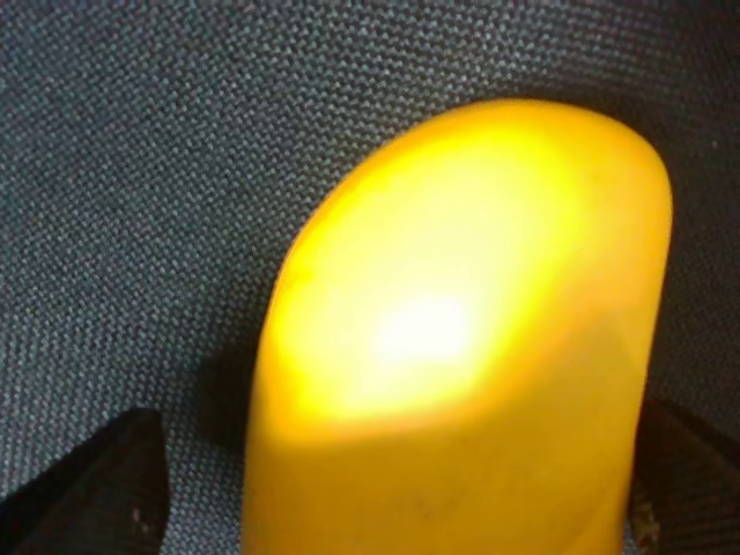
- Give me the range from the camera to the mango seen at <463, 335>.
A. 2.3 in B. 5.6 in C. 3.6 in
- C
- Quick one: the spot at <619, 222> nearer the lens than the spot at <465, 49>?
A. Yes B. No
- A
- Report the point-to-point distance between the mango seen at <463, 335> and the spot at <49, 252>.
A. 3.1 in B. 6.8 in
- A
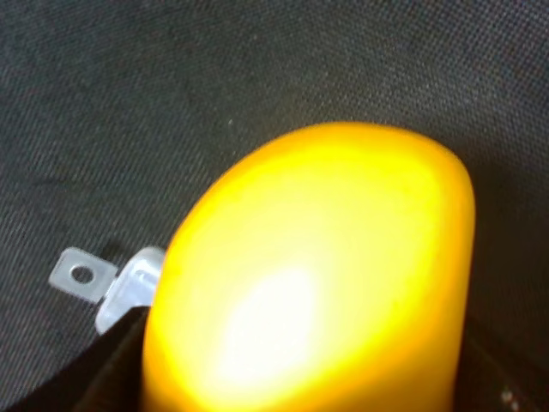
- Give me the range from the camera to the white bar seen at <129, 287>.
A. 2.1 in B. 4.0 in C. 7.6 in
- C
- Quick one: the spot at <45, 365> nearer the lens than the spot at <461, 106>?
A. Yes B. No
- B
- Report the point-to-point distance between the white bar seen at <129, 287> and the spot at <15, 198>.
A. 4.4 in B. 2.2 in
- B
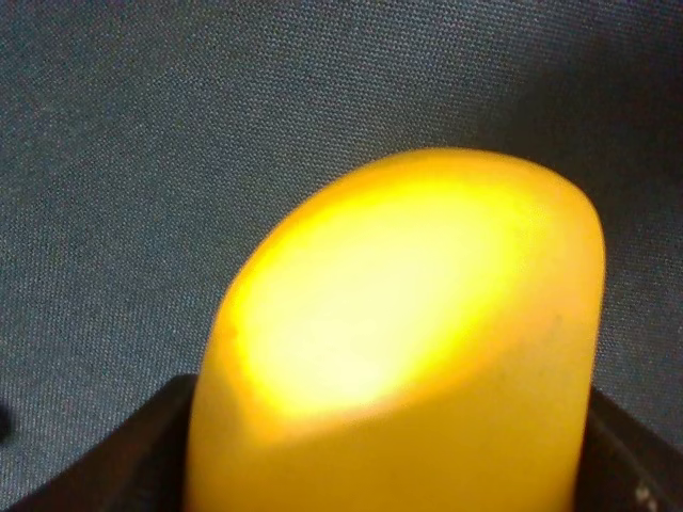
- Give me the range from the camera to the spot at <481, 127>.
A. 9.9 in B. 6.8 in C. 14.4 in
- A
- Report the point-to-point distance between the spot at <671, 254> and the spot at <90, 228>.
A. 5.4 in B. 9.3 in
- B
